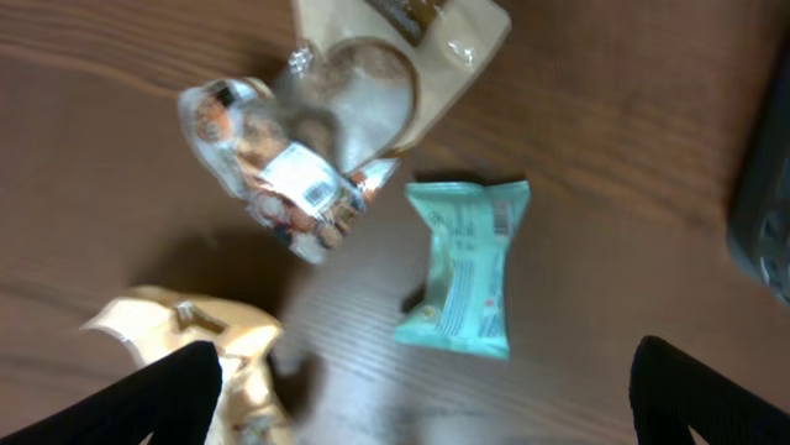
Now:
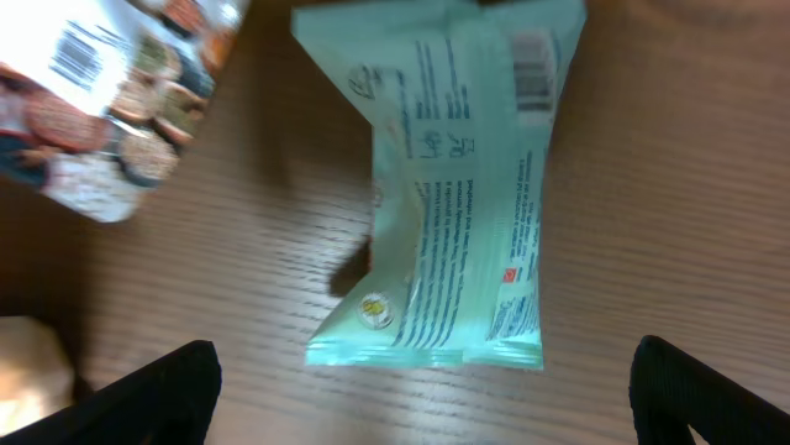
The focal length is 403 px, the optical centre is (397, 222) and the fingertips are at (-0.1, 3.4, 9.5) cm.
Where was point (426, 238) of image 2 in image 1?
[453, 283]
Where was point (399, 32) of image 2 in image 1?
[449, 198]
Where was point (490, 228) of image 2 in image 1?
[480, 281]
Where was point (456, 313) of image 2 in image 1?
[463, 317]
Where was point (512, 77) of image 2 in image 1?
[493, 219]
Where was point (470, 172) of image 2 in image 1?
[473, 257]
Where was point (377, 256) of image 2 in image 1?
[429, 290]
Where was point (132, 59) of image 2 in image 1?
[334, 195]
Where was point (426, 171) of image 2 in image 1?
[457, 255]
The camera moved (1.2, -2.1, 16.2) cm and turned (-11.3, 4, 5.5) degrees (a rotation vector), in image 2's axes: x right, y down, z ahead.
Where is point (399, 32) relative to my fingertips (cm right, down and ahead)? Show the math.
In image 1: (449, 198)
Lens distortion: small
Corrected for the turn = (449, 198) rotated by (11.3, -4, -5.5) degrees = (415, 113)
Shift in y = 113 - 32 = 81 px
Pixels from centre = 113 - 222 = -109 px
Depth = (focal length × move down - pixels from centre × move ahead) / shift = (403 × (-2.1) - (-109) × 16.2) / 81 = (-846.3 - (-1765.8)) / 81 = 919.5 / 81 = 11.4 cm
Right of the camera = (x - centre x) × depth / focal length = (399 - 397) × 11.4 / 403 = 0.1 cm
Down from the camera = (y - centre y) × depth / focal length = (32 - 222) × 11.4 / 403 = -5.4 cm
From the fingertips = (right, down, depth) - fingertips = (0.1, -5.4, 11.4) - (-0.1, 3.4, 9.5) = (0.2, -8.8, 1.9) cm
Would closing now pinch that exact spot? no
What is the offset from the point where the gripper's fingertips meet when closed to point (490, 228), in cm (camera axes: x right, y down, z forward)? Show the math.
In image 1: (480, 281)
Lens distortion: small
Corrected for the turn = (480, 281) rotated by (11.3, -4, -5.5) degrees = (452, 194)
Shift in x = 452 - 490 = -38 px
Pixels from centre = 452 - 397 = 55 px
Depth = (focal length × move right - pixels from centre × move ahead) / shift = (403 × 1.2 - 55 × 16.2) / (-38) = (483.6 - 891) / (-38) = -407.4 / (-38) = 10.7 cm
Right of the camera = (x - centre x) × depth / focal length = (490 - 397) × 10.7 / 403 = 2.5 cm
Down from the camera = (y - centre y) × depth / focal length = (228 - 222) × 10.7 / 403 = 0.2 cm
From the fingertips = (right, down, depth) - fingertips = (2.5, 0.2, 10.7) - (-0.1, 3.4, 9.5) = (2.6, -3.2, 1.2) cm
Would closing now pinch that exact spot? no
